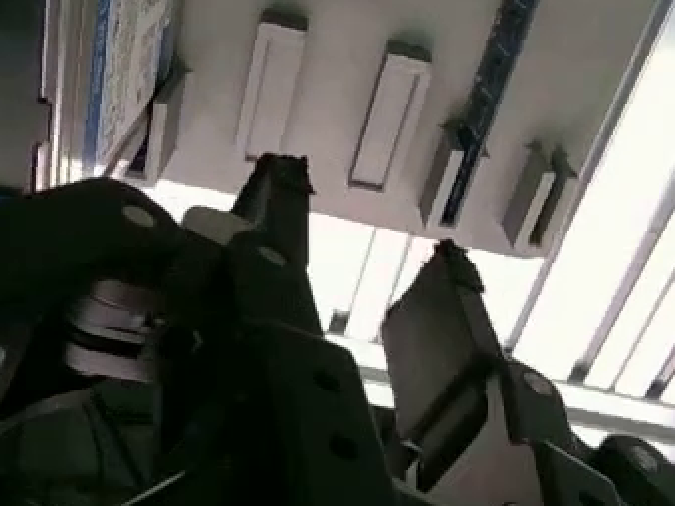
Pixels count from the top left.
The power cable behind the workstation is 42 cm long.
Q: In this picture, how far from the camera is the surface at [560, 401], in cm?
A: 12.1 centimeters
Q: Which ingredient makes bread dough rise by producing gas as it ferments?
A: Yeast
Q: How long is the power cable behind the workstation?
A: 42 cm
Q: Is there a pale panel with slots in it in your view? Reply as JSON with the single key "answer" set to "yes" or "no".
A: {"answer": "yes"}
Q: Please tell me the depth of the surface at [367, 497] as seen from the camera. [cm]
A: 7.5 centimeters
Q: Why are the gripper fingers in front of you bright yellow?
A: They aren't bright yellow; the gripper fingers are dark, nearly black.
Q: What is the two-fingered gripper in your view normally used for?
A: It is used for grasping and holding objects.
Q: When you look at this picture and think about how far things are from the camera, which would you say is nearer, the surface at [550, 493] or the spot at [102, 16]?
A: The surface at [550, 493]
